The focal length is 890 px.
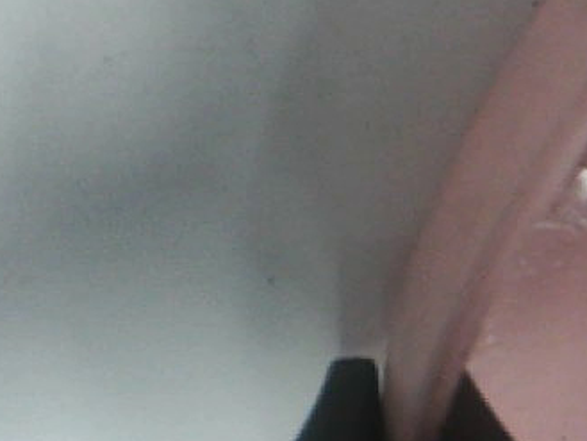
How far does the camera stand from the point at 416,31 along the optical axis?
106 millimetres

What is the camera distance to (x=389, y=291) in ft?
0.414

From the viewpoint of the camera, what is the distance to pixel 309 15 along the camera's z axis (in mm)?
103

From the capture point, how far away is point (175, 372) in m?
0.126

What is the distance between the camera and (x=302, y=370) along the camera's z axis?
0.429 ft
